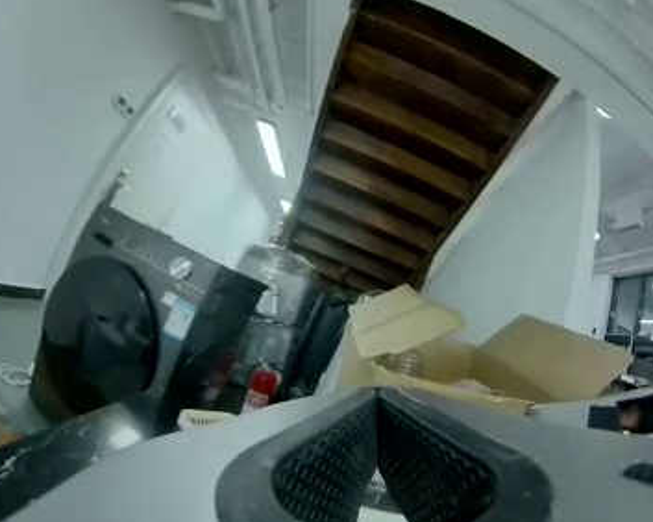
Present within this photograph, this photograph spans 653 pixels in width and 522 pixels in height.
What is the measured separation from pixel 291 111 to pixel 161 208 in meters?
1.595

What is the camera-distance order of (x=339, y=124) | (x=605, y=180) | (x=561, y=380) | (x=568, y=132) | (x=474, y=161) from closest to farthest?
(x=561, y=380) < (x=568, y=132) < (x=474, y=161) < (x=339, y=124) < (x=605, y=180)

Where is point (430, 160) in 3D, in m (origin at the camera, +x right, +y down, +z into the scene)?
(0.719, -0.719, 1.805)

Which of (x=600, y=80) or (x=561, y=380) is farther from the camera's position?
(x=600, y=80)

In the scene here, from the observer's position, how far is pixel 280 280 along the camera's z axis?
170.1 cm

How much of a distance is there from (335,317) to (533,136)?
6.763ft

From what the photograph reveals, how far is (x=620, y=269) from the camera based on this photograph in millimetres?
4400

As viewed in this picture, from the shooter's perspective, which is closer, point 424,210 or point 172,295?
point 172,295

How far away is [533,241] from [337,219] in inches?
63.62

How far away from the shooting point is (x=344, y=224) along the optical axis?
2446 mm

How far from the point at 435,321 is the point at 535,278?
0.789m

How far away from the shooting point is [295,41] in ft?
5.791

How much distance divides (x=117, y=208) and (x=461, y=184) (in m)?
2.716

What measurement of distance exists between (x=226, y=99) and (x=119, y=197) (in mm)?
1423

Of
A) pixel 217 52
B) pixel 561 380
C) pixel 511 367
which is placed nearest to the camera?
pixel 561 380

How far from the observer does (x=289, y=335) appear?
5.512 feet

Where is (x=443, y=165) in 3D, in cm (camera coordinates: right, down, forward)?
(81.5, -68.3, 179.9)

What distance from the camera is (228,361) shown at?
3.981 feet

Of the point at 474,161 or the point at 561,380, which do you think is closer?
the point at 561,380

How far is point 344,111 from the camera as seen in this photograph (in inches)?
69.22

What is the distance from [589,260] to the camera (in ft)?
2.681

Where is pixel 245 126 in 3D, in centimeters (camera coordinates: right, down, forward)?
(-101.6, -160.0, 316.9)

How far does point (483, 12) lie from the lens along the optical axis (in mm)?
900
